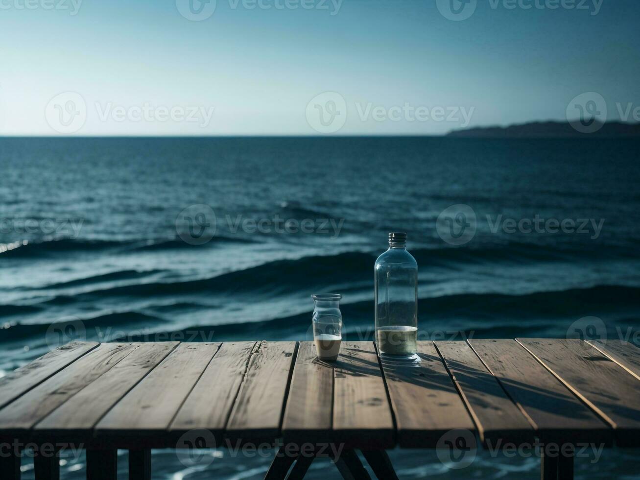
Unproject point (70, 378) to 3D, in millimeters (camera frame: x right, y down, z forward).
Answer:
(-903, 503, 2238)

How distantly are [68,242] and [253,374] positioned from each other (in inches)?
590

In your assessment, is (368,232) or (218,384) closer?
(218,384)

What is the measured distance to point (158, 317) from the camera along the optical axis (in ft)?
30.2

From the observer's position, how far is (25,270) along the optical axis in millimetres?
12648

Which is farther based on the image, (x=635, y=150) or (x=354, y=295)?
(x=635, y=150)

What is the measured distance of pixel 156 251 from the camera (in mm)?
14750

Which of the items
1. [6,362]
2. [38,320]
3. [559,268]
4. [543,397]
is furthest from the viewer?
[559,268]

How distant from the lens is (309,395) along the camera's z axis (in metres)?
2.03

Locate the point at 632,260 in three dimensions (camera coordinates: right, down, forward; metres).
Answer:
(7.43, 0.48, 14.67)

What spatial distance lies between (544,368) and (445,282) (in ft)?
30.2

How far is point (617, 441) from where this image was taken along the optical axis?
1.76 metres

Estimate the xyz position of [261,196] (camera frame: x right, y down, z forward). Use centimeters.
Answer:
(-295, -219, 3125)

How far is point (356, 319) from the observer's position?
9180 mm

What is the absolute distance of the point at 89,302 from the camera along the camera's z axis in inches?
391

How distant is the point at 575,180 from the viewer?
39.5m

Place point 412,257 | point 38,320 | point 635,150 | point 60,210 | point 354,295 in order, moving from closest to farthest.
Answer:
point 412,257 < point 38,320 < point 354,295 < point 60,210 < point 635,150

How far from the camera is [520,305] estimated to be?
401 inches

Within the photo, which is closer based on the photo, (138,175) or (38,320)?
(38,320)

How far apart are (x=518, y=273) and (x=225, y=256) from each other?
6.24m

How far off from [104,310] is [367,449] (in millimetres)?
8385

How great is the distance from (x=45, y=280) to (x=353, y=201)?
18076 mm

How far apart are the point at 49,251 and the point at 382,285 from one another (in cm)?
1388
